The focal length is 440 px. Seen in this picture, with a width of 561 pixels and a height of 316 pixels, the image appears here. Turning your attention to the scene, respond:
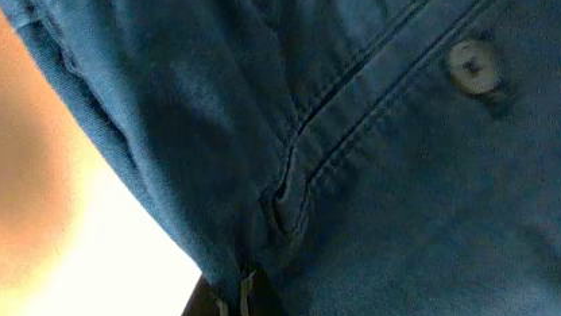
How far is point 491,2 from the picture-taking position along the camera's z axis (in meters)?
0.17

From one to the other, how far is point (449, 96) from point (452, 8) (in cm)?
3.3

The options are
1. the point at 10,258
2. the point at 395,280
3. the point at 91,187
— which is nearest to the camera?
the point at 395,280

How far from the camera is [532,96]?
17.5cm

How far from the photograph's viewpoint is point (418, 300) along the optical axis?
0.549ft

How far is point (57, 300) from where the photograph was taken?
0.25 m

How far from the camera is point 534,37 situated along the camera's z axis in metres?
0.17

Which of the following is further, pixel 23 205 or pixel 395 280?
pixel 23 205

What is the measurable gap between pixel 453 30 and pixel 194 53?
99 mm

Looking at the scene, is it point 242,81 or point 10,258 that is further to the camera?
point 10,258

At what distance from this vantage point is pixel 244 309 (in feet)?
0.25

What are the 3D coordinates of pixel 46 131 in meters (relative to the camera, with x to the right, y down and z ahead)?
(-0.127, -0.014, 0.223)

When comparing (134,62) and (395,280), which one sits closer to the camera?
(134,62)

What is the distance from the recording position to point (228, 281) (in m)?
0.09

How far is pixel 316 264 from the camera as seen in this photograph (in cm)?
16.2

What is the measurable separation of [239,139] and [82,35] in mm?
65

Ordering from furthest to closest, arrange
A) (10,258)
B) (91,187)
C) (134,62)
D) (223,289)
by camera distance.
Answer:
(10,258)
(91,187)
(134,62)
(223,289)

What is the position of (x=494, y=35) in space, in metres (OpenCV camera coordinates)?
(0.080, -0.046, 0.172)

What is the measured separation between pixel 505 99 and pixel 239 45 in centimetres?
10.3

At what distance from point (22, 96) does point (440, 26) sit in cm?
20.7

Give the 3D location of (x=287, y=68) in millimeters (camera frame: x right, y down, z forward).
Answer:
(2, -34, 168)

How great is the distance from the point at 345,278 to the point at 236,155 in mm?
60

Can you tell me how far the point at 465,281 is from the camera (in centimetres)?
17.1
